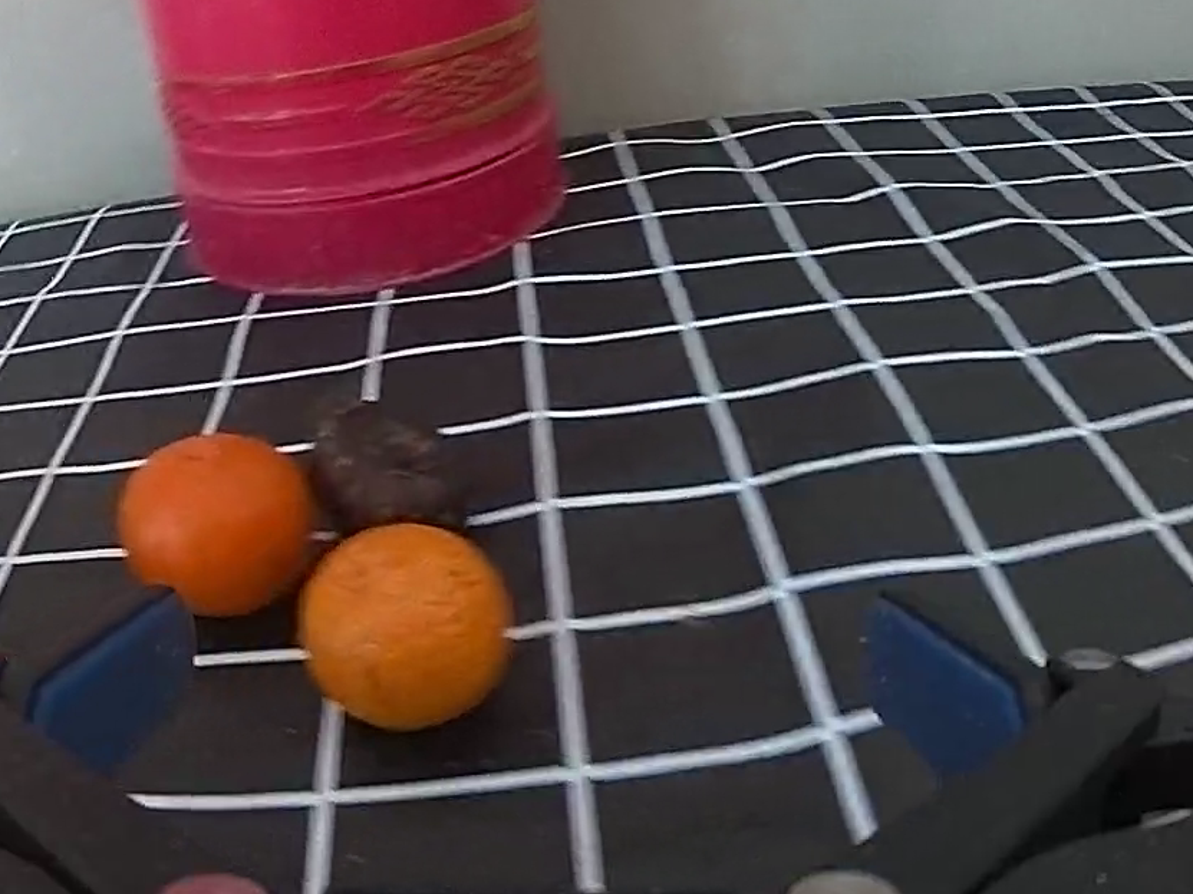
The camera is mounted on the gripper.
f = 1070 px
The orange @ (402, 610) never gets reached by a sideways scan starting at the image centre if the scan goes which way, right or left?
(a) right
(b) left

a

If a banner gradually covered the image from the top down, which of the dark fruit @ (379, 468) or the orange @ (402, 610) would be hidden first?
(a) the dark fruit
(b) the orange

a

